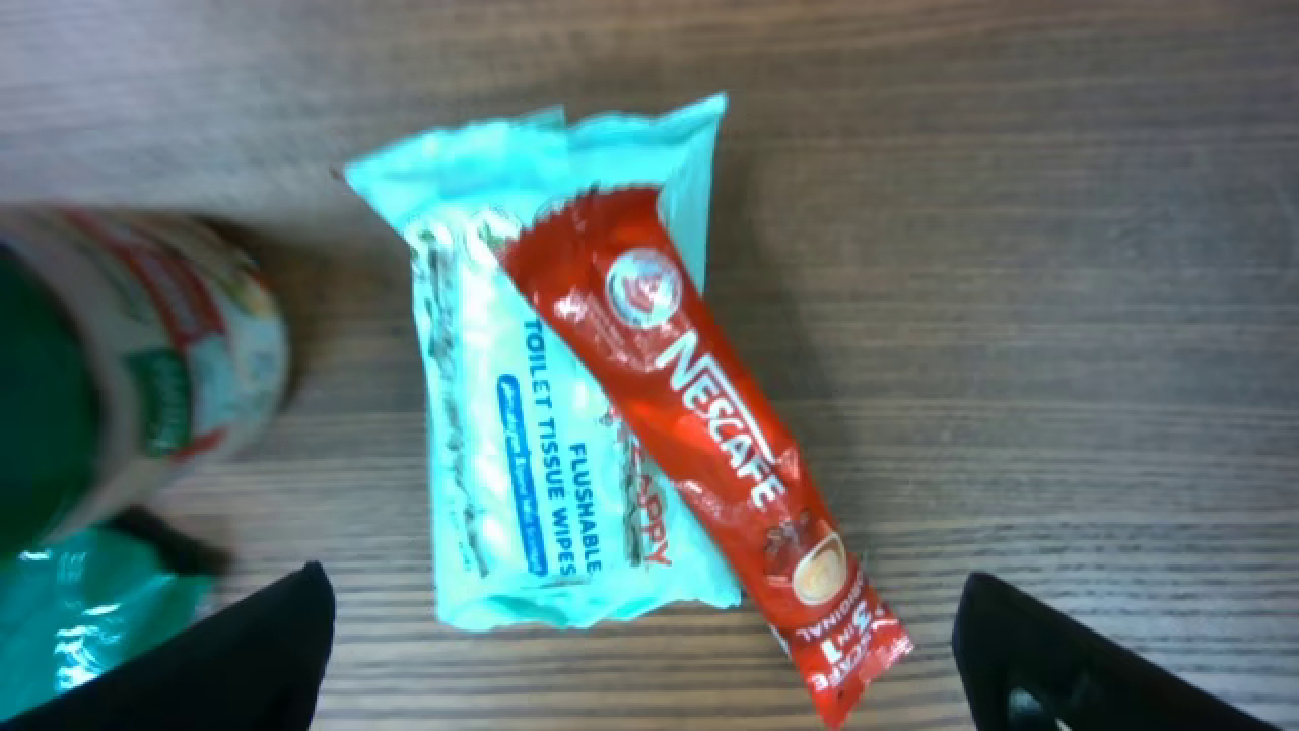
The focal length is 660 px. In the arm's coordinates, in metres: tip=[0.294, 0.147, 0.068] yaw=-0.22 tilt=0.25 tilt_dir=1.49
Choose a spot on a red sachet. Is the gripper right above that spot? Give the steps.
Red sachet: at (593, 262)
Where the gripper would land: (651, 477)
Error right in the image ≈ -0.010 m
Error up in the image ≈ 0.047 m
Image right, in the arm's axes = (cos(yaw), sin(yaw)) = (cos(-0.22), sin(-0.22)) = (0.976, -0.218)
Image up, in the arm's axes = (-sin(yaw), cos(yaw)) = (0.218, 0.976)
Move = error right * image right + error up * image up = -0.010 * (0.976, -0.218) + 0.047 * (0.218, 0.976) = (0.000, 0.048) m
Goal = tip + move = (0.294, 0.147) + (0.000, 0.048) = (0.294, 0.195) m
Distance to move = sqrt(0.000^2 + 0.048^2) = 0.048 m
Lined up (within 0.02 m)? 0.048 >= 0.02, so no
